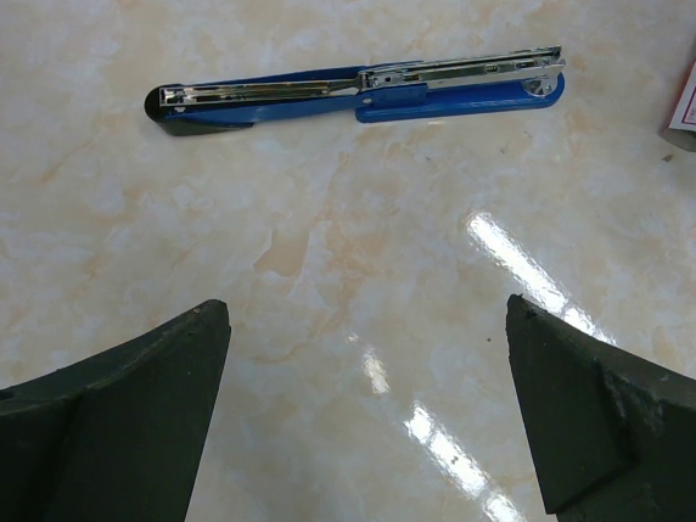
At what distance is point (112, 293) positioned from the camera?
308 mm

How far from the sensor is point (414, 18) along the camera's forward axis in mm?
352

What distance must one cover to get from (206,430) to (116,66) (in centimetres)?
30.8

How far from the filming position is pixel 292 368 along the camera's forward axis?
11.82 inches

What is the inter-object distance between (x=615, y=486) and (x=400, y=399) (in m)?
0.221

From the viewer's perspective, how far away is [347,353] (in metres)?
0.302

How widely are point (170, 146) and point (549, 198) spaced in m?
0.265

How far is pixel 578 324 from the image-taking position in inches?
12.11

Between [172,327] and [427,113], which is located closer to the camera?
[172,327]

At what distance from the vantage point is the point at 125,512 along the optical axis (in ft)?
0.297

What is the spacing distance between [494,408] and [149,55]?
34.1cm

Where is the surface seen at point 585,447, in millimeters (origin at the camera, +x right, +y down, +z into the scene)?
(47, 37, 92)

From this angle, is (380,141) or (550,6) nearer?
(380,141)

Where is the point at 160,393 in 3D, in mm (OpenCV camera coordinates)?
(-40, 28, 103)

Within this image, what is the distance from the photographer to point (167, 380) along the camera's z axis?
10.7 centimetres

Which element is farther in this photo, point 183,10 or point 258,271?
point 183,10

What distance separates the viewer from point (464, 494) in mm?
286

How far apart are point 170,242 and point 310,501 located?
18.4cm

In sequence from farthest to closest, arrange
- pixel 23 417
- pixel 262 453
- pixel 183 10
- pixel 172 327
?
pixel 183 10 > pixel 262 453 > pixel 172 327 > pixel 23 417

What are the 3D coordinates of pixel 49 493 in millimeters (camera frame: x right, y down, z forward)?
(-43, 33, 70)

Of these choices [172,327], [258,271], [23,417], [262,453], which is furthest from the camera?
[258,271]

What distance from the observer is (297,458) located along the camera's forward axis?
0.290m

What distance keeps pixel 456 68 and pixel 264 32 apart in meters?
0.145
